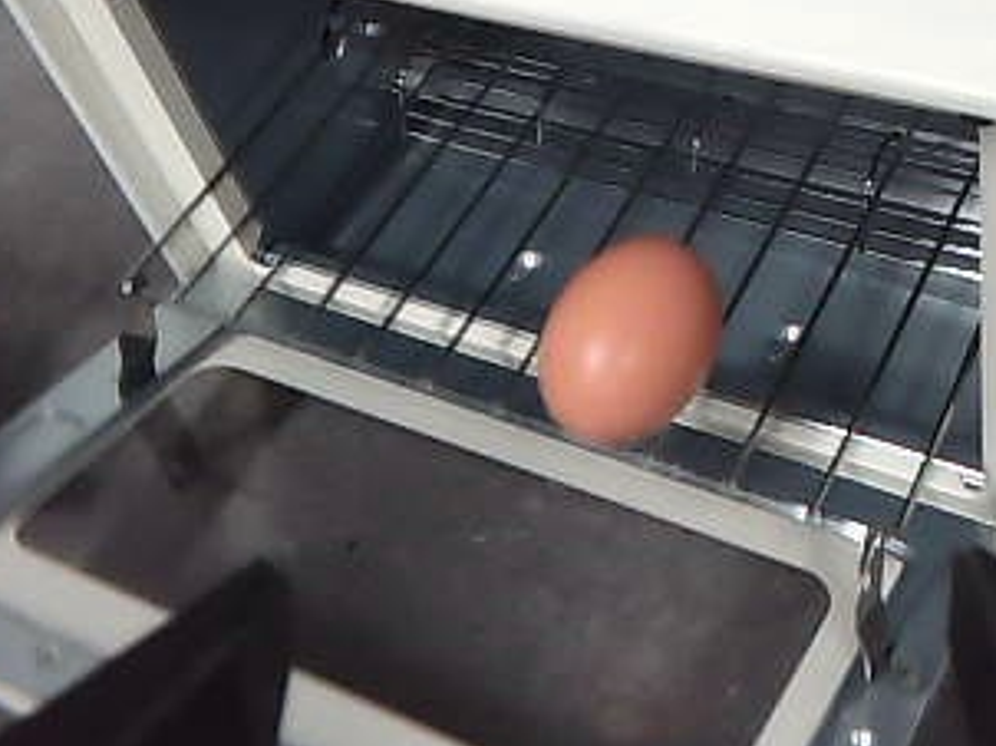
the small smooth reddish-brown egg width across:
5.8cm
